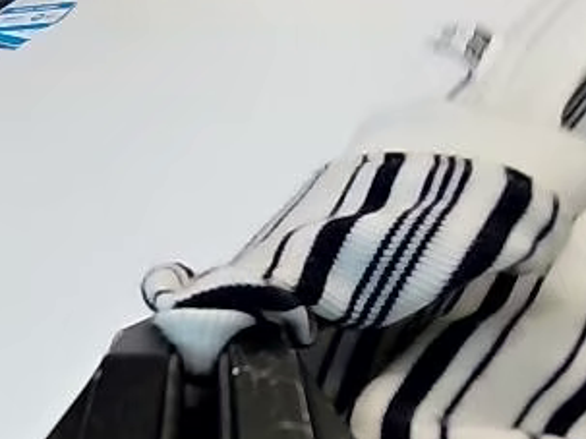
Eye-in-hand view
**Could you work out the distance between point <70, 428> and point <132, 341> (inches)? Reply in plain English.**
Approximately 0.6 inches.

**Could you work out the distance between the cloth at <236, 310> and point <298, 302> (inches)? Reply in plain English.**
Approximately 0.4 inches.

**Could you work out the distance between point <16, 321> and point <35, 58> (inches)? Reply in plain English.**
Approximately 12.3 inches.

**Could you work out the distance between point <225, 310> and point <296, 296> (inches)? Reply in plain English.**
Approximately 0.4 inches.

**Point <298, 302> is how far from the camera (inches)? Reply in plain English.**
Its depth is about 3.2 inches.

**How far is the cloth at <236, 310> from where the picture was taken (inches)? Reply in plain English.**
The depth is 3.1 inches.

